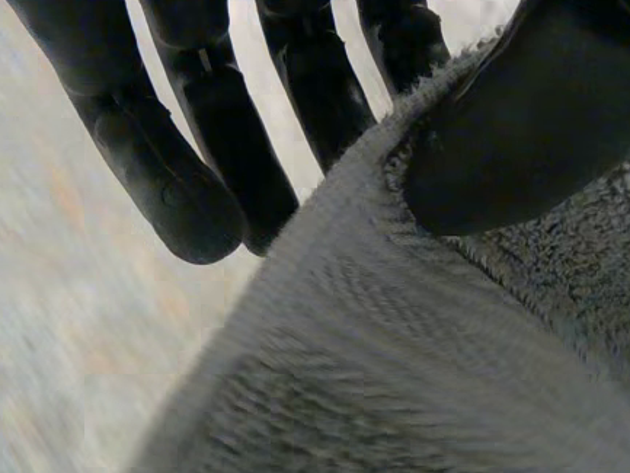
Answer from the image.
The surface at (37, 275) sits 61.8 cm from the camera.
The image puts the surface at (266, 111) at a depth of 65.4 cm.
The surface at (169, 347) is at a depth of 60.3 cm.
